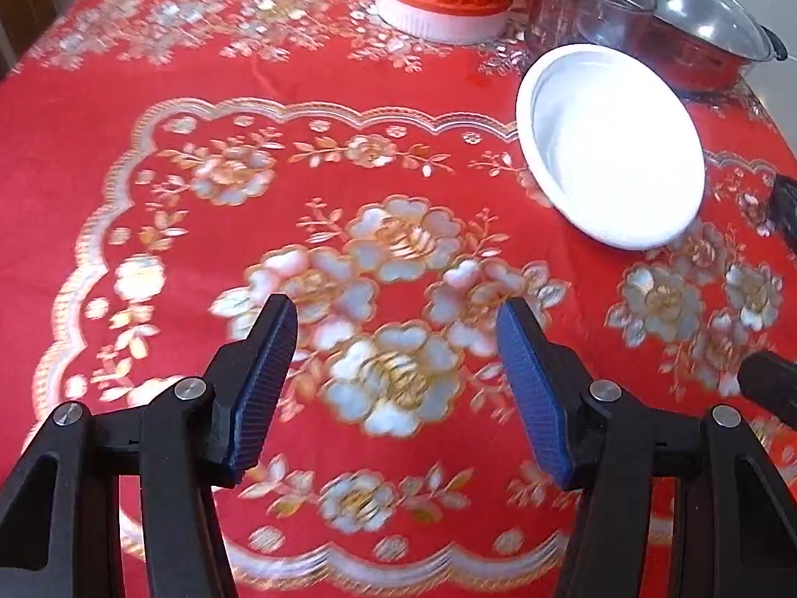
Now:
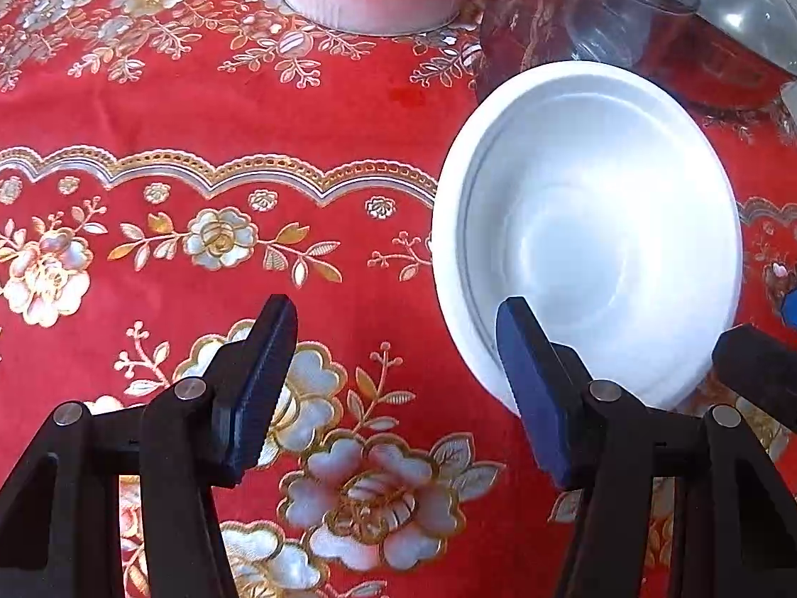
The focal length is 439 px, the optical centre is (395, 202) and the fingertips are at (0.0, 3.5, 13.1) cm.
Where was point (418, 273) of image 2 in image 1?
[500, 173]
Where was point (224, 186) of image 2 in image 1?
[369, 123]
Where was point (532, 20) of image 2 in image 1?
[556, 31]
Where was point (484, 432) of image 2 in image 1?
[554, 261]
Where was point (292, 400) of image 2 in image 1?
[430, 239]
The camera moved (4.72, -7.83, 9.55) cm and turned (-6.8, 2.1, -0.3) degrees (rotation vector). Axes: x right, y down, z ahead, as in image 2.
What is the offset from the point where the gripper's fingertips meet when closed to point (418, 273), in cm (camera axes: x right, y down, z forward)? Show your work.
In image 1: (500, 173)
Lens distortion: small
Without the rotation = (500, 173) rotated by (6.8, -2.1, 0.3) degrees = (485, 121)
Disparity in y = 121 − 273 = -152 px
Pixels from centre = 121 − 202 = -81 px
Depth = (focal length × move down − pixels from centre × move ahead) ÷ disparity = (439 × (-7.83) − (-81) × 9.55) ÷ (-152) = (-3437.37 − (-773.55)) ÷ (-152) = -2663.82 ÷ (-152) = 17.5 cm
Right of the camera = (x − centre x) × depth ÷ focal length = (418 − 395) × 17.5 ÷ 439 = 0.9 cm
Down from the camera = (y − centre y) × depth ÷ focal length = (273 − 202) × 17.5 ÷ 439 = 2.8 cm
Offset = (right, down, depth) − fingertips = (0.9, 2.8, 17.5) − (0.0, 3.5, 13.1) = (0.9, -0.7, 4.4) cm
Between the fingers? no
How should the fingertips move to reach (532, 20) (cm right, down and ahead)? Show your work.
In image 1: (556, 31)
Lens distortion: too large to triangulate
Depth ≈ 15.9 cm
Right of the camera ≈ 5.5 cm
Down from the camera ≈ -7.3 cm
Offset = (right, down, depth) − fingertips = (5.5, -7.3, 15.9) − (0.0, 3.5, 13.1) = (5.5, -10.8, 2.8) cm
Between the fingers? no
